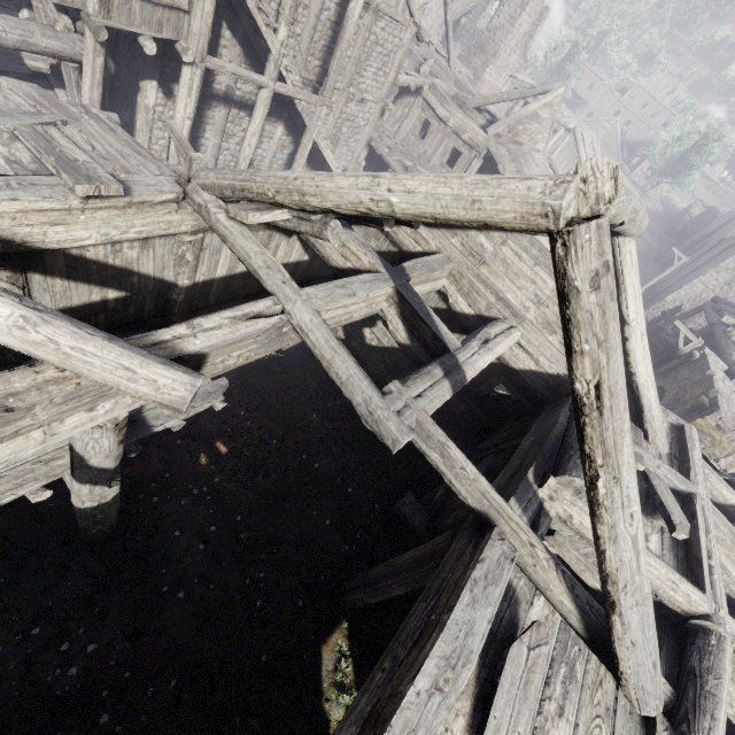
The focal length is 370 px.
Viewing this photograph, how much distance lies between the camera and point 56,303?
5.46m

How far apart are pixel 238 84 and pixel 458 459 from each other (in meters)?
15.2

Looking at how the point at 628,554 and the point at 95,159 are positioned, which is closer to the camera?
the point at 628,554

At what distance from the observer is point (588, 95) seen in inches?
2263

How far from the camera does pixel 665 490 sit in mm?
6059

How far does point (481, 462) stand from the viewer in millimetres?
7965

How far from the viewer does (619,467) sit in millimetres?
3275

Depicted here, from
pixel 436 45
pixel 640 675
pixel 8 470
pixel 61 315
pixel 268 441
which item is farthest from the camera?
pixel 436 45

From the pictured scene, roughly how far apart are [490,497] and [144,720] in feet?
21.8

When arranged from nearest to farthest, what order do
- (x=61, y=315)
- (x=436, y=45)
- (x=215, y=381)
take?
1. (x=61, y=315)
2. (x=215, y=381)
3. (x=436, y=45)

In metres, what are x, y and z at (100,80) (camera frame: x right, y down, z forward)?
(-6.70, -7.19, 9.22)

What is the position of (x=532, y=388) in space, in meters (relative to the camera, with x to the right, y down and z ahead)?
(3.66, 0.47, 8.17)

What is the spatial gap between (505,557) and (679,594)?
2.57 meters

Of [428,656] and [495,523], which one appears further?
[495,523]

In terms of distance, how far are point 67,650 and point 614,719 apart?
7.87 meters

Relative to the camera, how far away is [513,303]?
7.95 meters

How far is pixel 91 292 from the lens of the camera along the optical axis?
5.70m

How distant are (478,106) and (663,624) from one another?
23.1m

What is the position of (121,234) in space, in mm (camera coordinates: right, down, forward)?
(-3370, -1815, 5027)

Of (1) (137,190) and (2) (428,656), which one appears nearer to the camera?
(2) (428,656)

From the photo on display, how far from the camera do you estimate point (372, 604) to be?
8484 mm

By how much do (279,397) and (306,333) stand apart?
6089 mm

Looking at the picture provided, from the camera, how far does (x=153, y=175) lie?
16.8 ft
